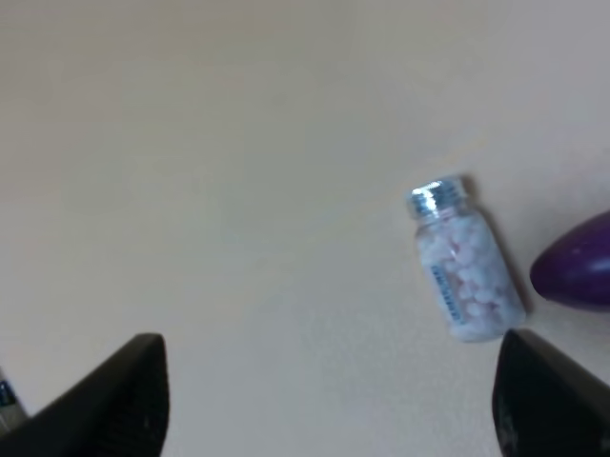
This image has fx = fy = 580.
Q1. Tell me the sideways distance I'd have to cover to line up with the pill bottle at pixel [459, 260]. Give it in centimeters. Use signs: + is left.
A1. -7.2

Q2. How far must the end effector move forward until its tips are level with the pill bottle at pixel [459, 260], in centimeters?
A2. 15.8

